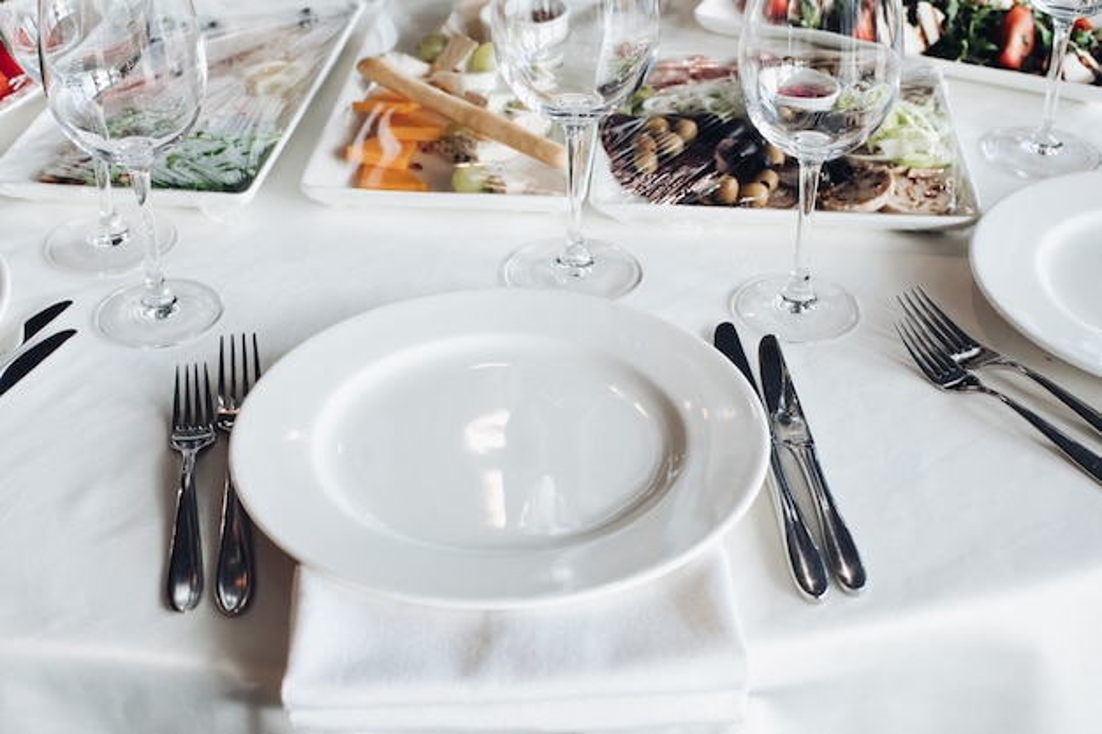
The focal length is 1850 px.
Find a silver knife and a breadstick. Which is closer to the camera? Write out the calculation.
Silver knife: at (782, 491), depth ~ 94.6 cm
Breadstick: at (463, 113), depth ~ 125.4 cm
Compare the depths: 94.6 < 125.4
Answer: silver knife
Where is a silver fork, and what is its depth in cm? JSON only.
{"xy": [233, 511], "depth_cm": 94.1}
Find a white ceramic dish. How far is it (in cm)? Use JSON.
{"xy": [500, 447], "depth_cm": 97.0}
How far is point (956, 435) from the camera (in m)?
0.997
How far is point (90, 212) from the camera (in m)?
1.233
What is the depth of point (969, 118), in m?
1.330
